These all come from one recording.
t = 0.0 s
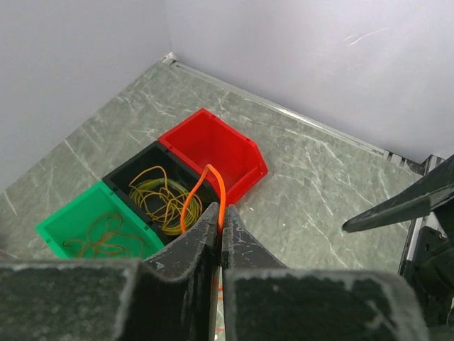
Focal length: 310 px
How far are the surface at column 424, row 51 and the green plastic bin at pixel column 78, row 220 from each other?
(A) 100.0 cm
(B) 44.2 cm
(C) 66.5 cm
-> C
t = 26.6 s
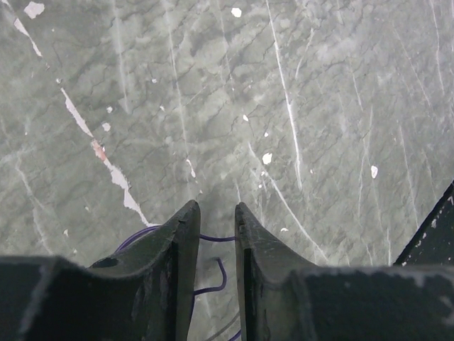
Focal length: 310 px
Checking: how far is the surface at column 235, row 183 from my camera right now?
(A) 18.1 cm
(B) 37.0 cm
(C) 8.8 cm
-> A
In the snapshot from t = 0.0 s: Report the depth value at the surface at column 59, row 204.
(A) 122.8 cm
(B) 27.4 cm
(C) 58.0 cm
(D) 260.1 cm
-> C
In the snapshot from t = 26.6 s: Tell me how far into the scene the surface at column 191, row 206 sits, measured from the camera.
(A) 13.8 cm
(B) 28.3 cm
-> A
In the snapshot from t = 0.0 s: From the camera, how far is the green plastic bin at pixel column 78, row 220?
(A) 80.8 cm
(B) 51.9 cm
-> B
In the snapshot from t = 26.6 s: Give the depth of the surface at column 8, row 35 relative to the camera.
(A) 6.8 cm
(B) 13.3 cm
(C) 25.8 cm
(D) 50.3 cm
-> B
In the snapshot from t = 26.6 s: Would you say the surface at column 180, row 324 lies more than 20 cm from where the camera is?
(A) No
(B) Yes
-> A
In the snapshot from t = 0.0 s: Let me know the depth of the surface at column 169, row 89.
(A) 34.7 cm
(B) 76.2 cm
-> B
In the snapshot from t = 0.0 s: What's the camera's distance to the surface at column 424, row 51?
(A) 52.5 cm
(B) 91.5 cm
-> A
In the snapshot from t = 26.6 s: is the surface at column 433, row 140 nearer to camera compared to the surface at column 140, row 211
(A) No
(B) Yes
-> A
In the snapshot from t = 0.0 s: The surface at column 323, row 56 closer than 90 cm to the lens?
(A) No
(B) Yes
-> B
